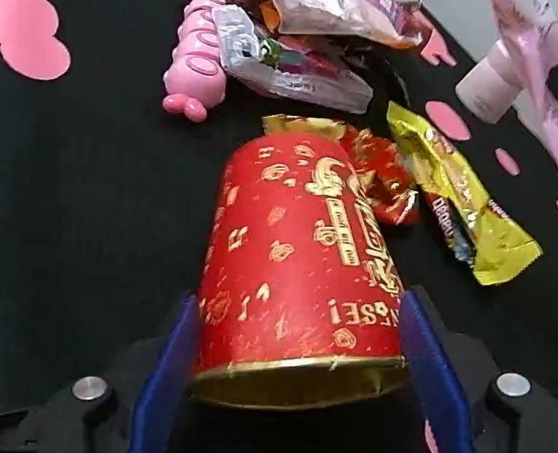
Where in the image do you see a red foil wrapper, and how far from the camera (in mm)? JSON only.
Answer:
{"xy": [380, 176], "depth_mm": 220}

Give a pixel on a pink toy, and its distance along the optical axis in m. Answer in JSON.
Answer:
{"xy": [205, 52], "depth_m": 0.215}

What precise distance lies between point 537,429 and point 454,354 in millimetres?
28

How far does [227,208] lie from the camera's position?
6.00 inches

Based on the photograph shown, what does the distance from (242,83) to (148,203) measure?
104 mm

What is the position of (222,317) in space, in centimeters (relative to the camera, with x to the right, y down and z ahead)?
(-1.6, 2.5, 12.2)

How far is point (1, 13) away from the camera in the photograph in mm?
194

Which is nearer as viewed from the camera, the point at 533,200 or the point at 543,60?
the point at 543,60

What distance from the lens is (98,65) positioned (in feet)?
0.690

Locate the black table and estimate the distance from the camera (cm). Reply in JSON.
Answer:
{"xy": [48, 179], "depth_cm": 16.3}

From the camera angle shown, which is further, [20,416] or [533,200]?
[533,200]

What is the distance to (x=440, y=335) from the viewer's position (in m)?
0.095

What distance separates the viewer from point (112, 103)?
200 mm

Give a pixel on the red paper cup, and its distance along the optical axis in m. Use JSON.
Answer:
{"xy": [300, 268], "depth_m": 0.124}

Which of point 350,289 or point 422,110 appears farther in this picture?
point 422,110

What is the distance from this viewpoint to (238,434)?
0.460ft

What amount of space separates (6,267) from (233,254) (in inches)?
3.22

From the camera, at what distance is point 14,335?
125 mm

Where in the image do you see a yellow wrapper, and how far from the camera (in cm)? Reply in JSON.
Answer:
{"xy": [464, 201], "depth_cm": 24.8}

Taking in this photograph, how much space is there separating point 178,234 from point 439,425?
126 mm

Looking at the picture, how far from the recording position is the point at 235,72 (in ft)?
0.717

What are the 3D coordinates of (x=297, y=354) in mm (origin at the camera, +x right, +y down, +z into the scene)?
(4, 31, 107)
